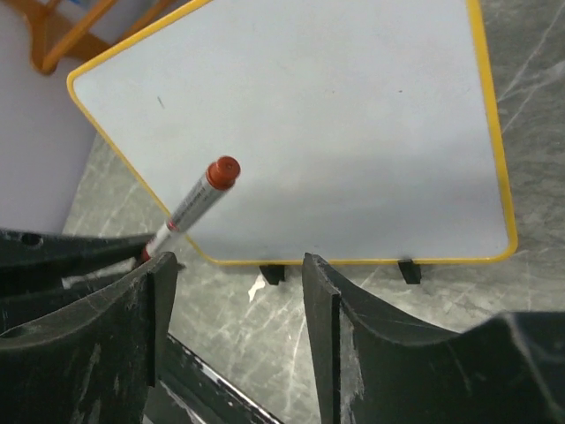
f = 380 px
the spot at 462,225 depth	320 mm
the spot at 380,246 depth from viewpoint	374 mm
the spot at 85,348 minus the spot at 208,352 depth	-441 mm
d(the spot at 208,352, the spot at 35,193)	502 mm
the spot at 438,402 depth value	49 mm
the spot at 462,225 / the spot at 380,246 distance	78 mm
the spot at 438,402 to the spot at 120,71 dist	348 mm
